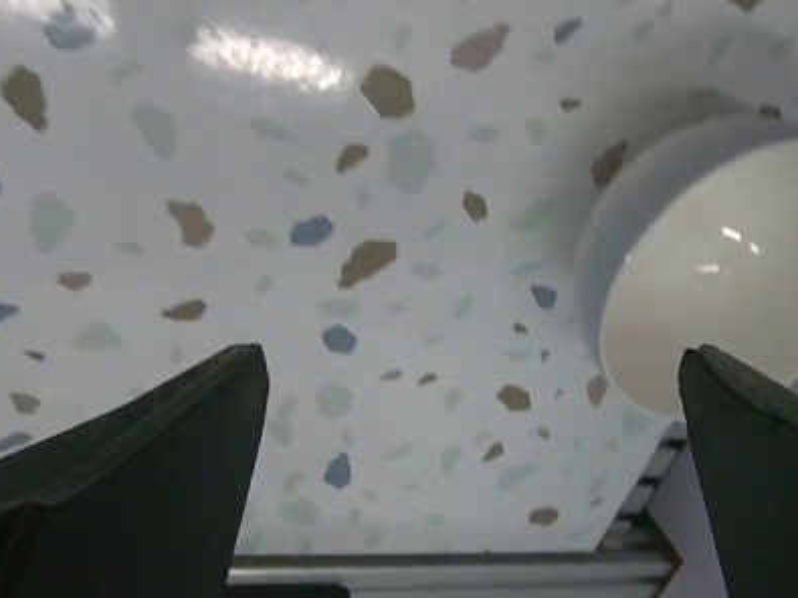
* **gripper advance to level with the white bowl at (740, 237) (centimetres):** 15.1
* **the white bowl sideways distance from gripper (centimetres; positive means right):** 11.9
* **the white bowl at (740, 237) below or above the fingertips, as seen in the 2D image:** above
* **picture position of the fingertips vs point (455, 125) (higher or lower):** lower
